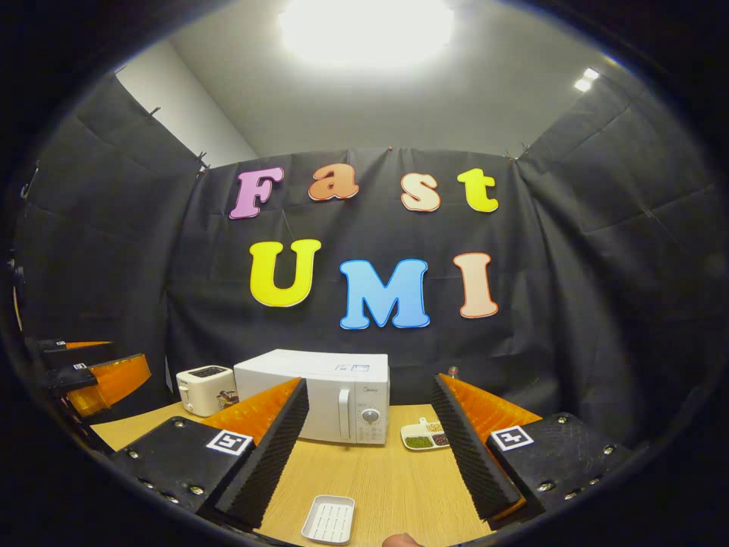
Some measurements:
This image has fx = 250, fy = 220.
What is the depth value of pixel <396, 102>?
~67.3 in.

Where along the depth axis is pixel <266, 153>, counting from the camera?
~95.8 in.

Tell me the distance from the viewpoint to pixel <367, 421>.
~19.2 in.

Next, the distance between pixel <525, 235> and pixel <438, 101>.
~66.6 in.

please estimate depth for pixel <495, 421>
~3.2 in.

Report the depth value at pixel <248, 279>.
~38.0 in.

